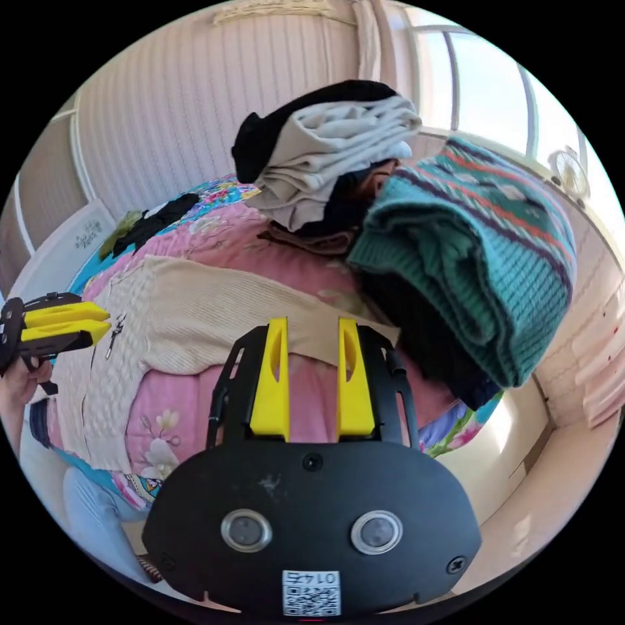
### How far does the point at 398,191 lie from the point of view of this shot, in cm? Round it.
Roughly 23 centimeters.

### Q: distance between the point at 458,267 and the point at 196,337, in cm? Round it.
Roughly 46 centimeters.

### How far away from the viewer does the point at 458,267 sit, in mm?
Roughly 156 millimeters.

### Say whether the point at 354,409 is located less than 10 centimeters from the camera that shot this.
Yes.

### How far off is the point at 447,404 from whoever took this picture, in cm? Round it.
Roughly 21 centimeters.

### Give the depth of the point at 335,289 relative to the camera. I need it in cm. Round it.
Roughly 40 centimeters.

